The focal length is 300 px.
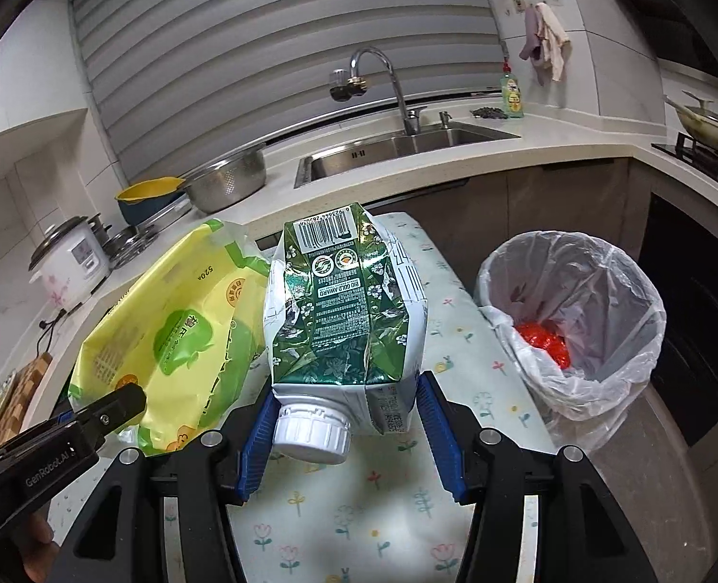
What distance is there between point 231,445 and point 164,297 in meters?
0.114

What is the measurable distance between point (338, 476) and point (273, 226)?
45.5cm

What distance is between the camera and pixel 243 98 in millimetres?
849

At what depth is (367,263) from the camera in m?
0.143

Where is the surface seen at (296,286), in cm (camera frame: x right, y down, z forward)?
(-3.0, -0.3, 14.2)

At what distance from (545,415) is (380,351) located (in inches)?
8.83

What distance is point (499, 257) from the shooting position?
33.5 centimetres

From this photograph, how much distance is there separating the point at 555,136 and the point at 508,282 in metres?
0.528

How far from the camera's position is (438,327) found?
0.283 meters

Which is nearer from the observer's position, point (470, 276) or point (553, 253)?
point (553, 253)

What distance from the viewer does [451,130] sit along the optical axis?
855 mm

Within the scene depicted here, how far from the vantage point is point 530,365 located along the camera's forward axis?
0.218 m

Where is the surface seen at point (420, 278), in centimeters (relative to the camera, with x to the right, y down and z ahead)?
(7.5, -1.6, 35.3)

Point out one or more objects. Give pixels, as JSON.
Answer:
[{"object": "crumpled green carton", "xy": [344, 311]}, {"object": "stove", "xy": [699, 151]}]

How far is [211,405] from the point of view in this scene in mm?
125

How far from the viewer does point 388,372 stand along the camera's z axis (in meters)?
0.090

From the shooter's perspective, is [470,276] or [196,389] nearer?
[196,389]

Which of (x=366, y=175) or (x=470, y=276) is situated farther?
(x=470, y=276)
